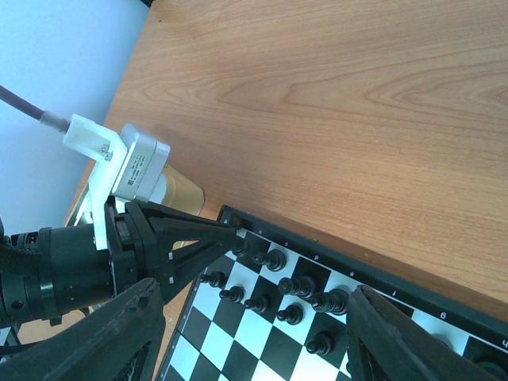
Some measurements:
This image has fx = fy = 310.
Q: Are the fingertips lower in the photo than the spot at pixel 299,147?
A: Yes.
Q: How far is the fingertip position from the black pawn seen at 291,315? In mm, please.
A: I'd put it at 168 mm.
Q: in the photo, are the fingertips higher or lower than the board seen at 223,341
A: The fingertips are higher in the photo.
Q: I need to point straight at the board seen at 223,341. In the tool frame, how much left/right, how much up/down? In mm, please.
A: Move the gripper 31 mm to the left and 187 mm down.
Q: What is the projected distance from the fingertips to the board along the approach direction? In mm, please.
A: Around 120 mm forward.
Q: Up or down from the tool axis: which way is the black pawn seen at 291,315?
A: Shift down.
